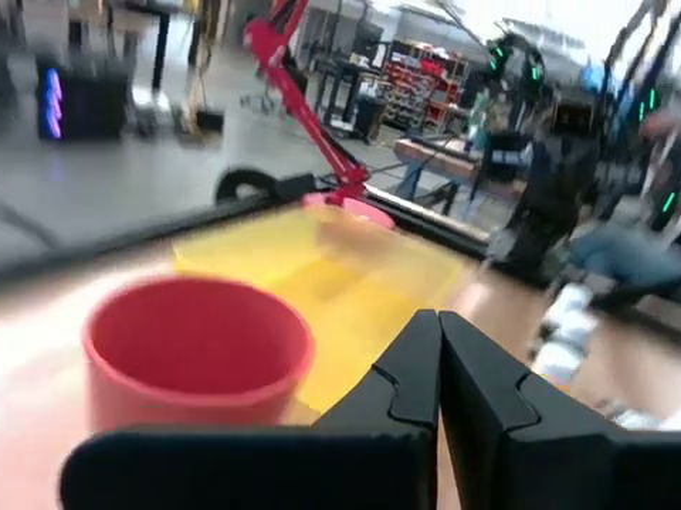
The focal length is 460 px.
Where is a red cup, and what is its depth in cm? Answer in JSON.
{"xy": [200, 344], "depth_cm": 22.9}
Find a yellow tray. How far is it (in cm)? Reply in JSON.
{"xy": [355, 274], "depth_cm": 54.3}
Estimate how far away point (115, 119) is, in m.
3.145
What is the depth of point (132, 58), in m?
3.417
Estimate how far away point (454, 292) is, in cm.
56.3
